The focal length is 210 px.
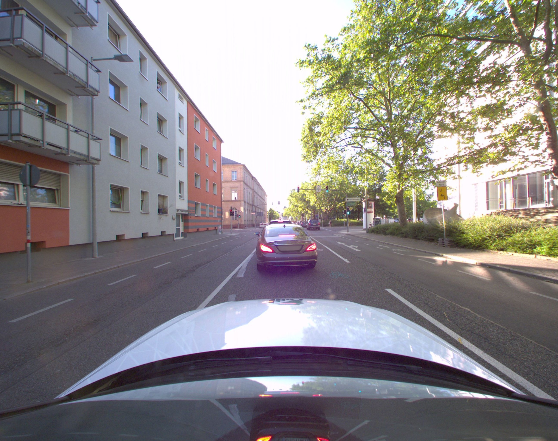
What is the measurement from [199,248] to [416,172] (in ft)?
56.9

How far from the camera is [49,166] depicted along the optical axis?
7560 millimetres

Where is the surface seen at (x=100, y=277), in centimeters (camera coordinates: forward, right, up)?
(631, -550, -173)

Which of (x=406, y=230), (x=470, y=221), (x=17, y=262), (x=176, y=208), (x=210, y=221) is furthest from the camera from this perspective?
(x=210, y=221)

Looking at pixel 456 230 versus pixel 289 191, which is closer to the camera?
pixel 456 230

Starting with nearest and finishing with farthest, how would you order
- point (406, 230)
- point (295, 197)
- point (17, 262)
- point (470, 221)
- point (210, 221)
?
point (17, 262) < point (470, 221) < point (406, 230) < point (210, 221) < point (295, 197)

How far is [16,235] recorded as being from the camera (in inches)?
260

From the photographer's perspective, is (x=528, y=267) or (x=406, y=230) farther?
(x=406, y=230)

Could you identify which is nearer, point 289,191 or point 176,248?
point 176,248

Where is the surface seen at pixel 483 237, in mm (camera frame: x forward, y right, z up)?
(9244, 8868, -802)

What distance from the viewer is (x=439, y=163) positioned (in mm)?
14533

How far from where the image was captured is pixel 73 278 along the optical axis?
6138 millimetres

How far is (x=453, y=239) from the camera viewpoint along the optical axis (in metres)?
10.6

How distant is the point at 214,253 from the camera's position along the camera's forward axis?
10403mm

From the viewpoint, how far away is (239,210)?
44.6m

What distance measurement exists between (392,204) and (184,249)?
736 inches

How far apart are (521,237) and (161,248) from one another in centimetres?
1694

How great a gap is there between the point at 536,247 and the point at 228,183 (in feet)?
143

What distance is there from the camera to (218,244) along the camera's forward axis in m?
14.6

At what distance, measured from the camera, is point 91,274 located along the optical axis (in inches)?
264

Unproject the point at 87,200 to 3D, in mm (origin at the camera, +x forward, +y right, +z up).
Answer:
(8987, -8427, 805)

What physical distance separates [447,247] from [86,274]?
14966mm

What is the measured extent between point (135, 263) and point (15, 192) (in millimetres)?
4217
